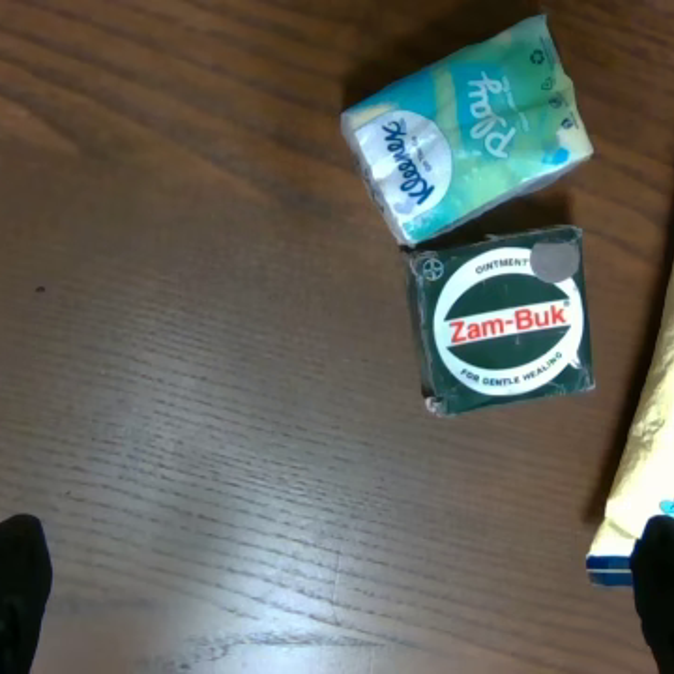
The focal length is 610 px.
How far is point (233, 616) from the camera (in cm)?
27.1
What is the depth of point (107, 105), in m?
0.228
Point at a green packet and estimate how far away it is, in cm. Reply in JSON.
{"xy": [467, 133], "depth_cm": 20.3}
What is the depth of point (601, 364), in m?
0.254
